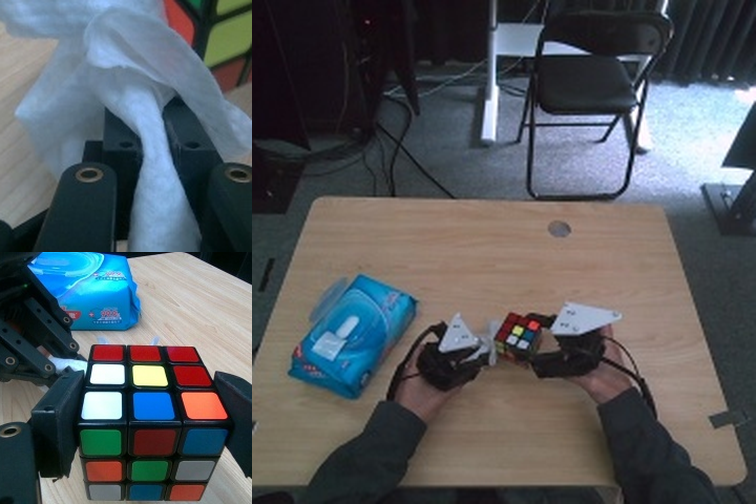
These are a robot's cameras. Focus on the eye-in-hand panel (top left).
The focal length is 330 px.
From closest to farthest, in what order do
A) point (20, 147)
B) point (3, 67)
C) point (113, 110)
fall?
point (113, 110), point (20, 147), point (3, 67)

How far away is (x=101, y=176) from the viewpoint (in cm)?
7.3

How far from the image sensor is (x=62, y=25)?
9.3 cm

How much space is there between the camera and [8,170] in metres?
0.147

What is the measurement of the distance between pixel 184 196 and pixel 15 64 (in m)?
0.136

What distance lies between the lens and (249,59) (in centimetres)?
9.4

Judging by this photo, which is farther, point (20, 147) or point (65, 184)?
point (20, 147)

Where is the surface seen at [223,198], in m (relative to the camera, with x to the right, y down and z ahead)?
(0.019, 0.014, 0.066)

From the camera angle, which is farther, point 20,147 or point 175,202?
point 20,147

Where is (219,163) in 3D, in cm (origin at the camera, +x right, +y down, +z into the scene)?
(2.2, 0.9, 8.0)

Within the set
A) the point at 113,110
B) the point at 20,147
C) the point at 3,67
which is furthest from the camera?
the point at 3,67

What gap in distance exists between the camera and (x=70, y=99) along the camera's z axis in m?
0.102

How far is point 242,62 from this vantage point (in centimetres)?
9.1

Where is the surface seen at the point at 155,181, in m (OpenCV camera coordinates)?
(0.007, 0.013, 0.077)

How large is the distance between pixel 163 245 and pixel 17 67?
0.139m

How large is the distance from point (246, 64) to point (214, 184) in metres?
0.042

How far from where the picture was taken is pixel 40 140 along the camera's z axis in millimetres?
123

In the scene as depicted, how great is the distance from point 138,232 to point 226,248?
19mm

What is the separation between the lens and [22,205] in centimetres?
13.9

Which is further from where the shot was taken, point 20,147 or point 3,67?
point 3,67

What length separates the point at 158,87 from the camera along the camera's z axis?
95 millimetres
